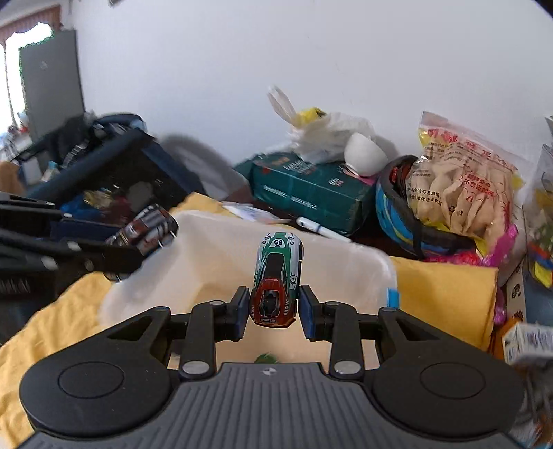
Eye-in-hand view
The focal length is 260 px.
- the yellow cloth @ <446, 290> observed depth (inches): 12.0
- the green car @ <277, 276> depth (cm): 12.9
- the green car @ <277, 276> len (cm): 5.3
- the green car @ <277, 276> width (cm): 2.3
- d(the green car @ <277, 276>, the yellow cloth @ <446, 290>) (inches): 12.0
